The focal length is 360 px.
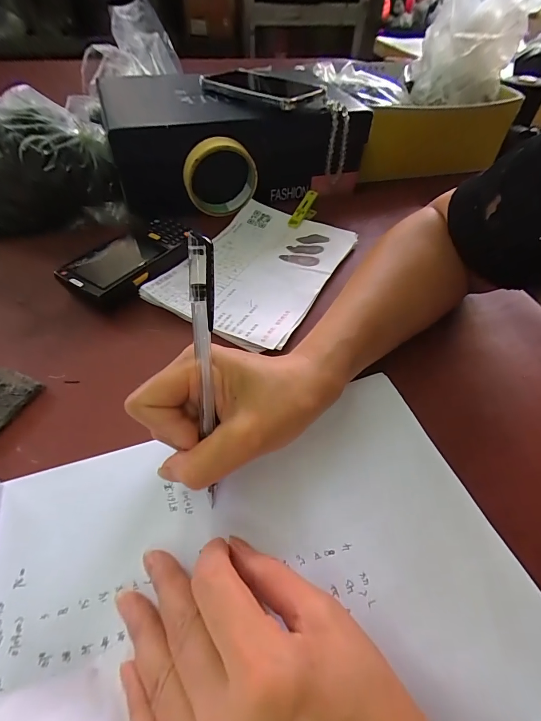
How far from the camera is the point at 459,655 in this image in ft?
0.60

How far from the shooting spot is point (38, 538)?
214mm

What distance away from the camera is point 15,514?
0.22 m

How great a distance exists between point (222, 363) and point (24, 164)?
13.72 inches

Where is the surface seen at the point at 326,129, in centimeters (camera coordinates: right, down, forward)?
(6.9, -28.6, 44.1)

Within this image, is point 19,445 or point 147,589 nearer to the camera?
point 147,589

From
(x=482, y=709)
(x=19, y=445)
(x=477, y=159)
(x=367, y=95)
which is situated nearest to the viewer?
(x=482, y=709)

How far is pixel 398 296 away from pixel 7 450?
31.1 cm

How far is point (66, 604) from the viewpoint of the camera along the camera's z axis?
0.637 ft

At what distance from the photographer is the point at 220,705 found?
4.95 inches

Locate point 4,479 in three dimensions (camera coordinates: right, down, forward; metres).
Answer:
(-0.177, 0.079, 0.237)

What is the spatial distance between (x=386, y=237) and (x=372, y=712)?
0.31 metres

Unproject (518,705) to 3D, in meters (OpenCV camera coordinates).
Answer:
(0.118, 0.164, 0.170)

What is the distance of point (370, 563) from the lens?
0.692ft

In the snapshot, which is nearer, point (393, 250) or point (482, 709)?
point (482, 709)

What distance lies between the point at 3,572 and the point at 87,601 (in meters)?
0.05

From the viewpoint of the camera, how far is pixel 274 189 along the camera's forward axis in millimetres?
485

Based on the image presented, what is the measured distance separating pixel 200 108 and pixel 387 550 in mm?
531

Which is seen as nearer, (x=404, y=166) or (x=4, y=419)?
(x=4, y=419)

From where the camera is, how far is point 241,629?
0.453 feet

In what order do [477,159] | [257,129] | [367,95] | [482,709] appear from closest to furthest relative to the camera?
[482,709], [257,129], [367,95], [477,159]

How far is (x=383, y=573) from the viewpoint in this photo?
20.7 cm

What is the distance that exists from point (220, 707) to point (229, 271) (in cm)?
33.9
